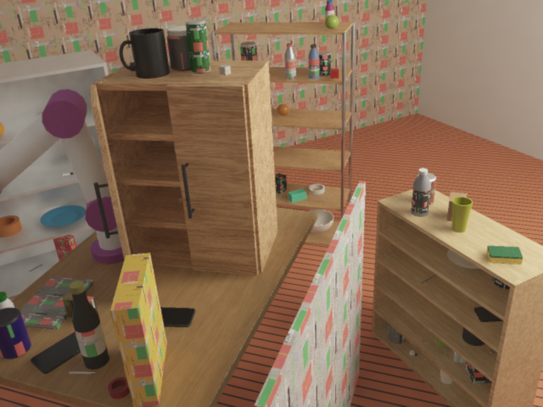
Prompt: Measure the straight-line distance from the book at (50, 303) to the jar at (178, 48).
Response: Just about 0.79 meters.

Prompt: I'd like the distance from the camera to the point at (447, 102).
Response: About 4.66 meters from the camera.

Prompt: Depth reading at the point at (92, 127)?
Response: 2.60 meters.

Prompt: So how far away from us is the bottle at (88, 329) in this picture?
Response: 1.24 meters.

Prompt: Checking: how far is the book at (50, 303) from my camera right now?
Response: 1.51 meters from the camera.

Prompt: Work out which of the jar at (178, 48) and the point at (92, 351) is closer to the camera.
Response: That's the point at (92, 351).

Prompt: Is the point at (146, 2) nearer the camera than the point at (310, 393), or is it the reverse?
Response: The nearer one is the point at (310, 393).

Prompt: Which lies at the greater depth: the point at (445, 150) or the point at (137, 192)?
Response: The point at (445, 150) is the more distant one.

